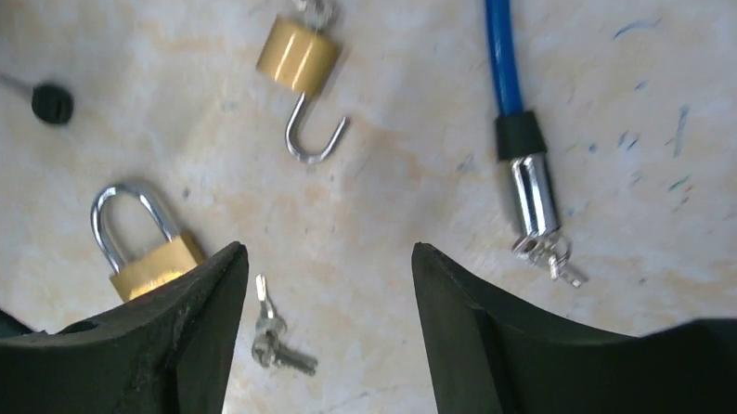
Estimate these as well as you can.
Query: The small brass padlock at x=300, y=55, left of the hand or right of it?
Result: Left.
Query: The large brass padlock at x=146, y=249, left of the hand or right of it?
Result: Left.
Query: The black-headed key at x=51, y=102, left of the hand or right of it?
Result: Left.
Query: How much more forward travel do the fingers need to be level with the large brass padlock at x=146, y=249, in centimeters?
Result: 6.5 cm.
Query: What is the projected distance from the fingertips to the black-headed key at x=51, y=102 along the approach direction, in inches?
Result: 5.1 in.
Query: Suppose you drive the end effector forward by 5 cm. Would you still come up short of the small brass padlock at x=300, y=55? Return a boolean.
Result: True
